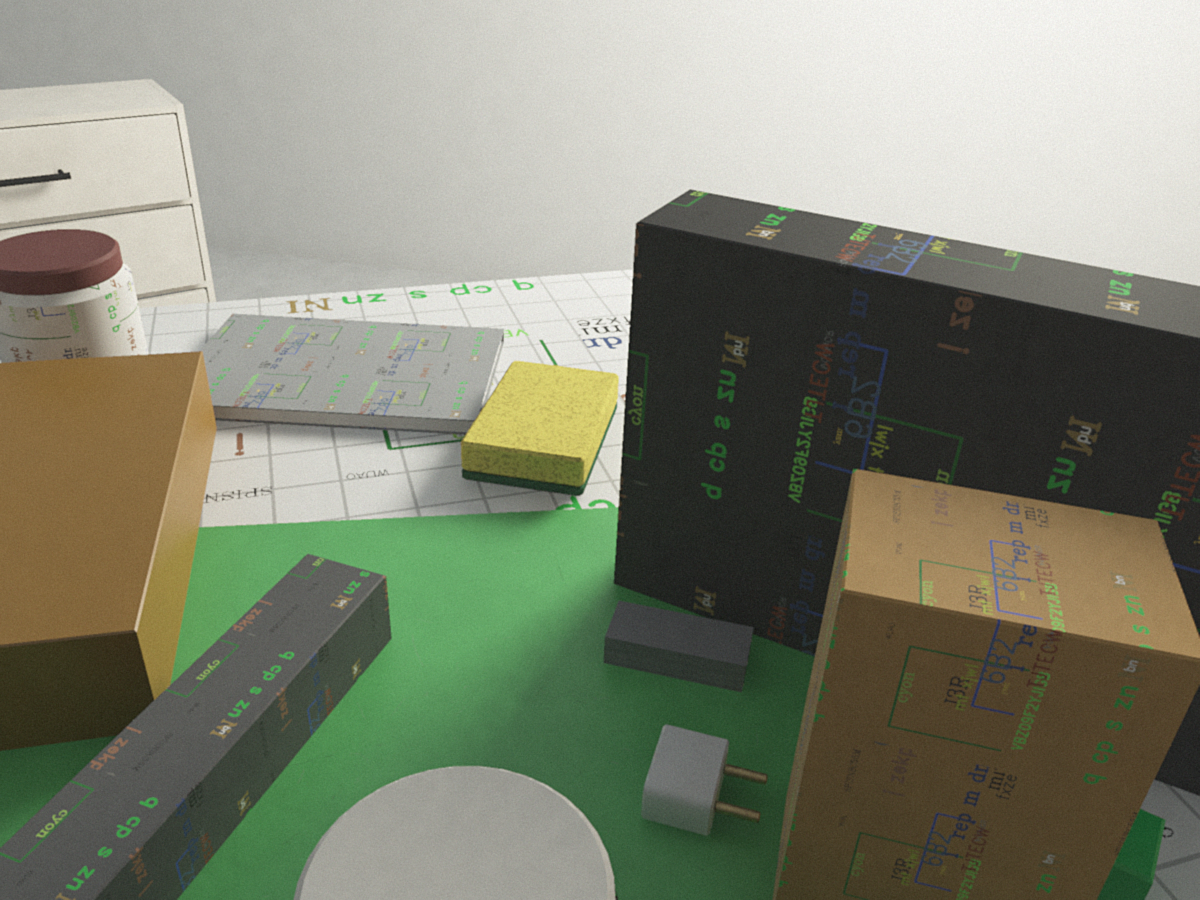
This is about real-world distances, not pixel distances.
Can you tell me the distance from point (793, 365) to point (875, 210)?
2540mm

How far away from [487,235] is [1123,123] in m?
1.746

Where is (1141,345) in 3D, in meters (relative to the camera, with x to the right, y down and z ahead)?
(0.186, -0.036, 0.345)

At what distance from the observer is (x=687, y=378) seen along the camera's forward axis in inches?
17.21

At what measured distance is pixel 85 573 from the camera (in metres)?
0.419

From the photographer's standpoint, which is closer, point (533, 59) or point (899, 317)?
point (899, 317)

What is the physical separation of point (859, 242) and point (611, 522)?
222 mm

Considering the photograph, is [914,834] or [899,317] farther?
[899,317]

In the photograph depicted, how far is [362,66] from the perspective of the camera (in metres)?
2.862

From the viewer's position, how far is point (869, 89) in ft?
8.608

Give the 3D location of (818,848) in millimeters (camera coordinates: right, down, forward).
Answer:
(70, 127, 321)

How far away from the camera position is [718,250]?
0.403 meters

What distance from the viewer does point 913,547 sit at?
0.287 meters

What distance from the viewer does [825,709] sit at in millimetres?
291

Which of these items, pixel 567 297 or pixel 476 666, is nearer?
pixel 476 666

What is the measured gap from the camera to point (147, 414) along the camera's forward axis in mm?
533

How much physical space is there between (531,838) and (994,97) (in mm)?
2723
